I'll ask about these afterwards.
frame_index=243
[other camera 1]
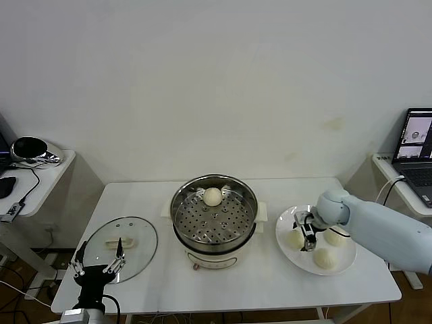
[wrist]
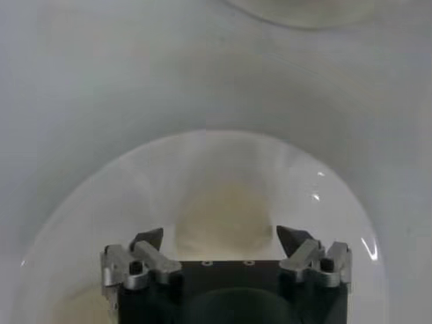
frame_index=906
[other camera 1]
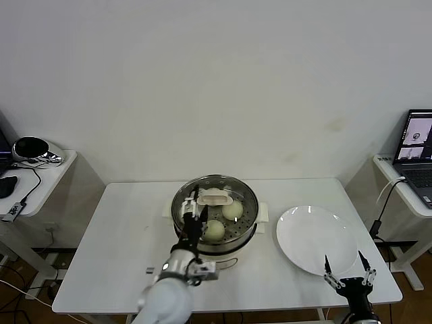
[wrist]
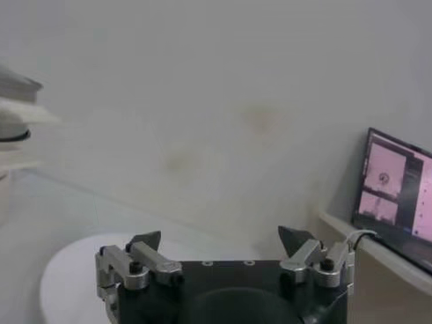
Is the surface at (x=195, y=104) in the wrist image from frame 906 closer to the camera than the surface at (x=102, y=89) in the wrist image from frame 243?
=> nope
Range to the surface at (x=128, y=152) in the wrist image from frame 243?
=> 218 millimetres
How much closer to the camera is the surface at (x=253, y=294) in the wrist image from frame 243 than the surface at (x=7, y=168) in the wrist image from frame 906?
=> 187 millimetres
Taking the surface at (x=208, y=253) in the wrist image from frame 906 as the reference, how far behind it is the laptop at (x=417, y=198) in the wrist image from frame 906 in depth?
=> 157 millimetres
